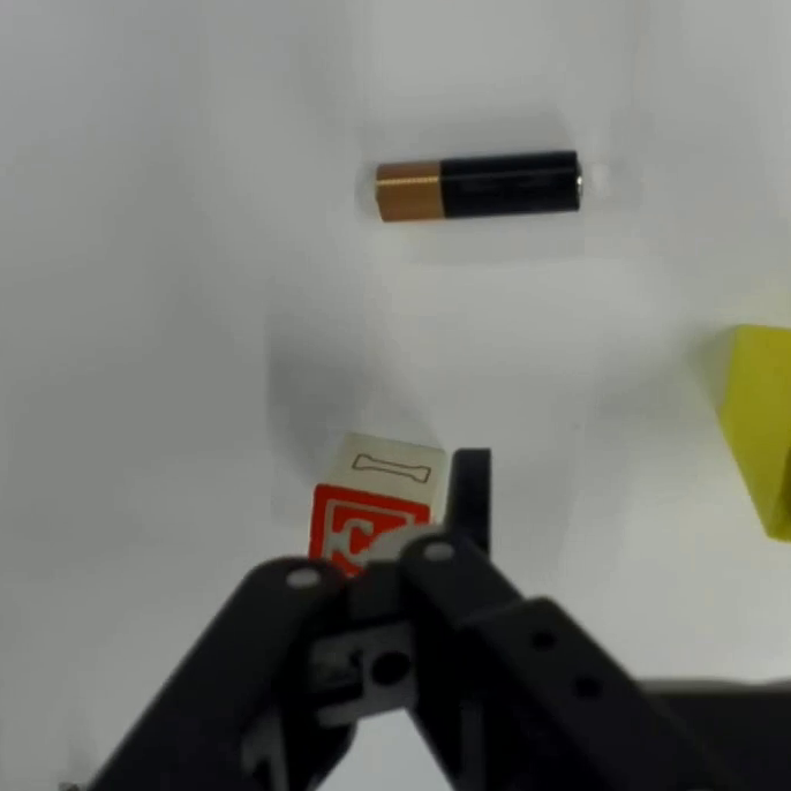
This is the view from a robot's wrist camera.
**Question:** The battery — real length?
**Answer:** 4.6 centimeters

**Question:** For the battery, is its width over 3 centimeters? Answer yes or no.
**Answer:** No

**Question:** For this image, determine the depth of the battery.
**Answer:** 18.8 centimeters

